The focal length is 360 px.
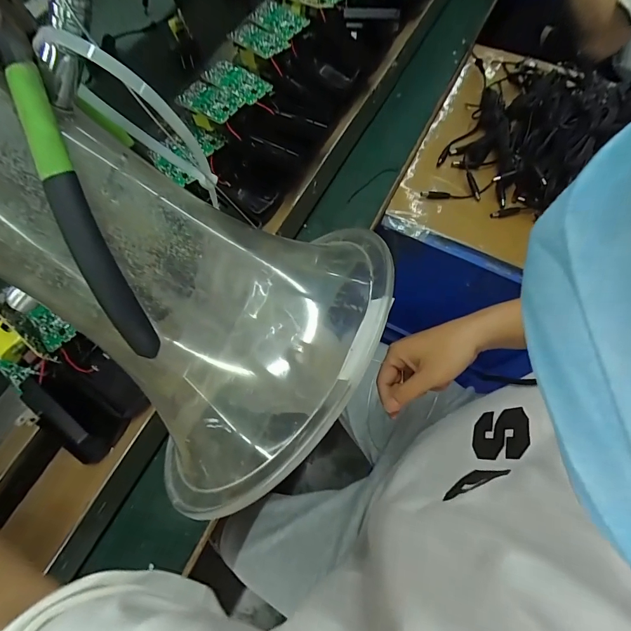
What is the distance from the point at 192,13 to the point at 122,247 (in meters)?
0.703

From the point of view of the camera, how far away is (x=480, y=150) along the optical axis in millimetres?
508

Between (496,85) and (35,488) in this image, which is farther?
(496,85)

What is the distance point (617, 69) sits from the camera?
70.6 cm

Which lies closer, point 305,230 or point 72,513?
point 72,513

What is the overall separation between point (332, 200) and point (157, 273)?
33.8cm

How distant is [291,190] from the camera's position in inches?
15.41

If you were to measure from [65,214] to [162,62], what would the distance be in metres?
0.557

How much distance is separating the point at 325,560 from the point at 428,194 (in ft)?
1.707

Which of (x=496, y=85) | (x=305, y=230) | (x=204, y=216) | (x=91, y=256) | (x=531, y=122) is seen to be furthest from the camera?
(x=496, y=85)

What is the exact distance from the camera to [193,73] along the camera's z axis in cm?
54.2

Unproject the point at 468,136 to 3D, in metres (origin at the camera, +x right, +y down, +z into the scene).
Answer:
(0.223, -0.260, 0.526)

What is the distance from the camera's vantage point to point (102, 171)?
0.451ft

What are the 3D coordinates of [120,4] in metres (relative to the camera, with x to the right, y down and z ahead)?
(-0.342, -0.546, 0.635)

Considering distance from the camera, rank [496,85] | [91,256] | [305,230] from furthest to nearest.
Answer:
[496,85]
[305,230]
[91,256]

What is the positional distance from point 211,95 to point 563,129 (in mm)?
401

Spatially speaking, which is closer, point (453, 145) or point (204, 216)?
point (204, 216)

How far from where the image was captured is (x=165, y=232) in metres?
0.145

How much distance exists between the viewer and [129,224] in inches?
5.48

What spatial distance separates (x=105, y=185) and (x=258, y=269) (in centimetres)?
7.4

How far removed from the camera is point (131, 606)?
174 mm

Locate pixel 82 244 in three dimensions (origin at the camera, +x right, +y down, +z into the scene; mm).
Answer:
(-77, -24, 120)

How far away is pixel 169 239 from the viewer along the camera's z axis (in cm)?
14.5
